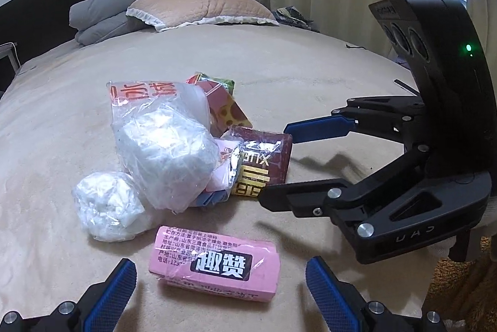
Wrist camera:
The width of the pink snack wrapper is 3.0 centimeters.
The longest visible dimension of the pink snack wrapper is 6.3 centimeters.
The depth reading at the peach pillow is 67.1 centimeters.
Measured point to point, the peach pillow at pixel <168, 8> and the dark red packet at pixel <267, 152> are 93.6 centimeters apart.
